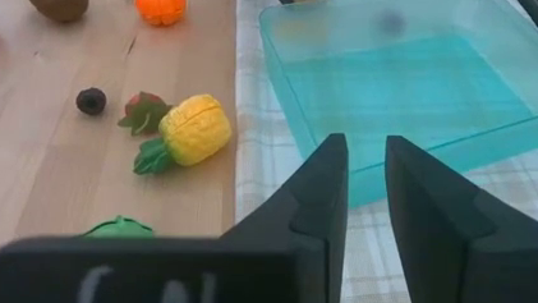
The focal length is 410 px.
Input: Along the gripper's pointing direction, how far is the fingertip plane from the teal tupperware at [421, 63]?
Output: That'd be 33.7 cm.
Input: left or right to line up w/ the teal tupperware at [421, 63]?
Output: Confirmed: right.
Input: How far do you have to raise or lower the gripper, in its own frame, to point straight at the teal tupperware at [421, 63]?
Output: Move the gripper 7.5 cm down.
